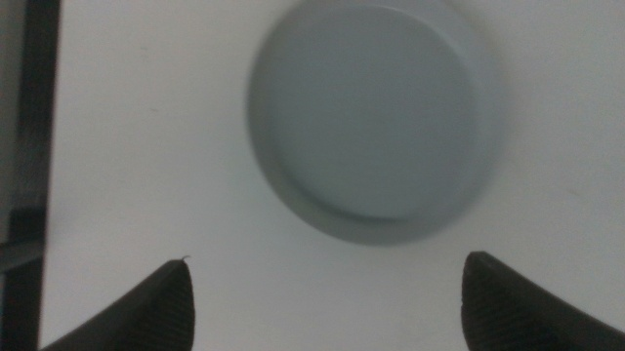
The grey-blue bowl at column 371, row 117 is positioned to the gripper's right.
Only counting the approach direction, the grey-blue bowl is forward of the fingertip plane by 218 mm.
